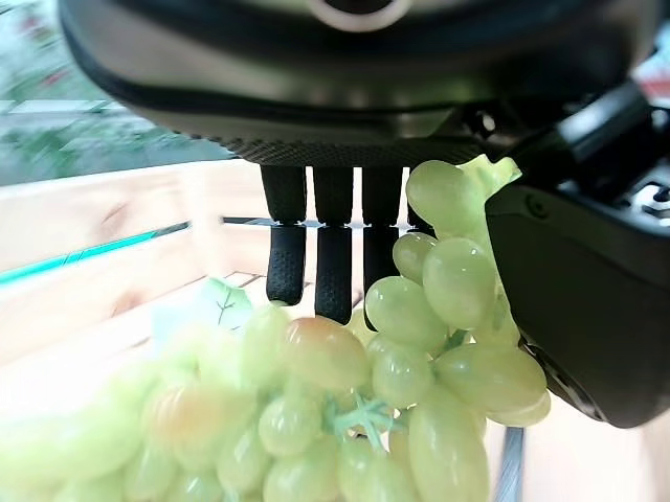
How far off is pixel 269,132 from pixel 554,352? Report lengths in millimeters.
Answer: 75 millimeters
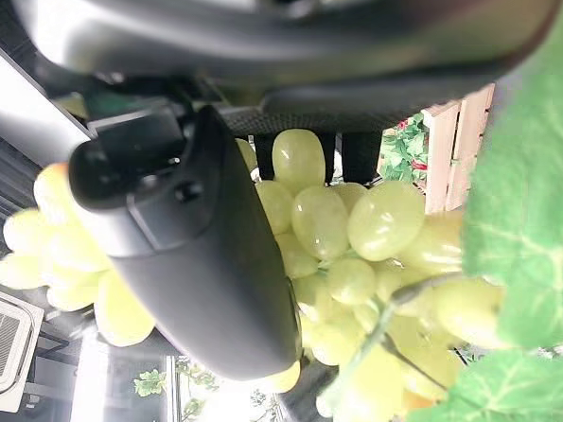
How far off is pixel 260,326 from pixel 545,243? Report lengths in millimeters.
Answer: 71 millimeters
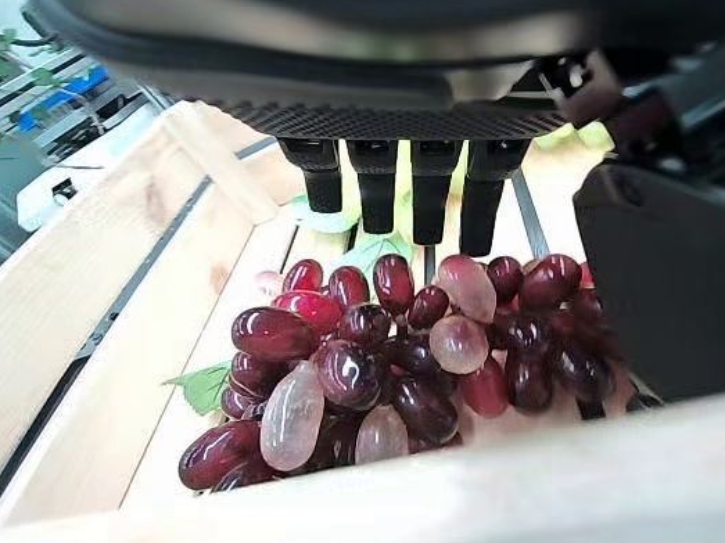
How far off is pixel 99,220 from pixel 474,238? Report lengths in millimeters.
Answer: 259 millimeters
